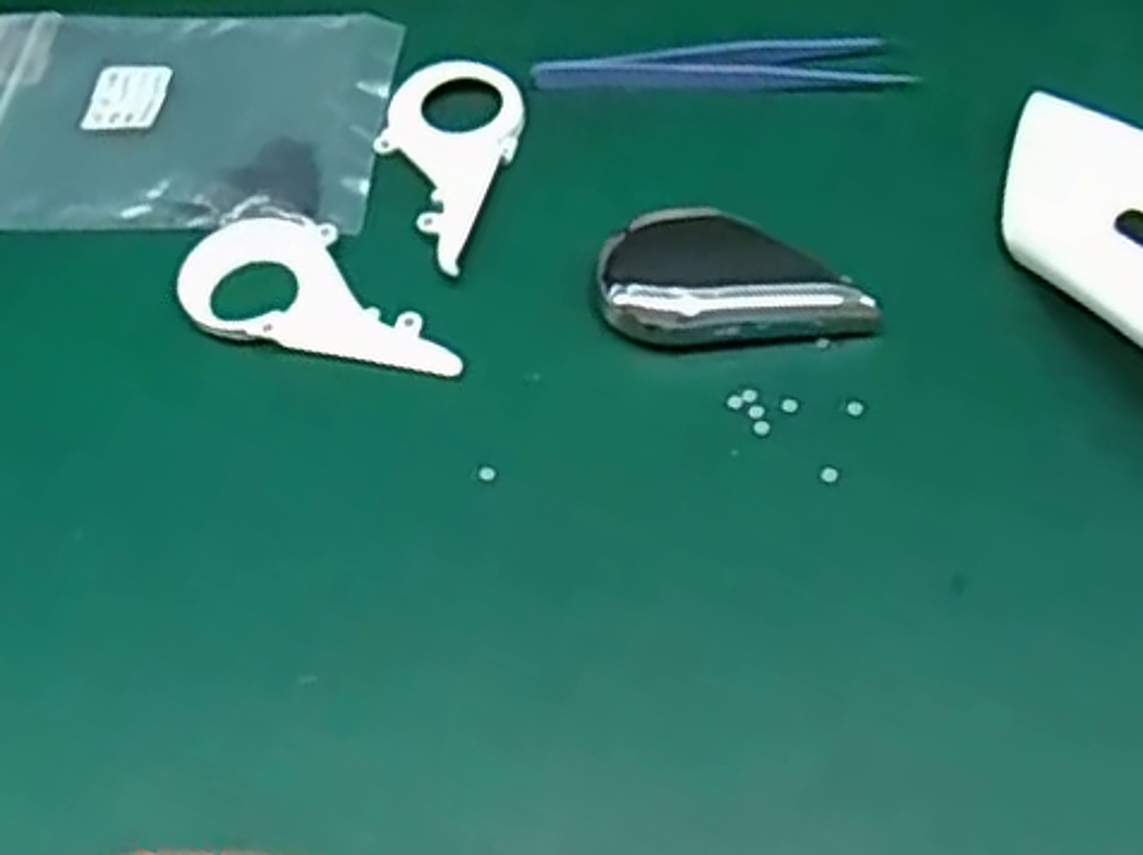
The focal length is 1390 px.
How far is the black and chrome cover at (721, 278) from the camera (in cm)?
42.0
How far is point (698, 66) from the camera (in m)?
0.47
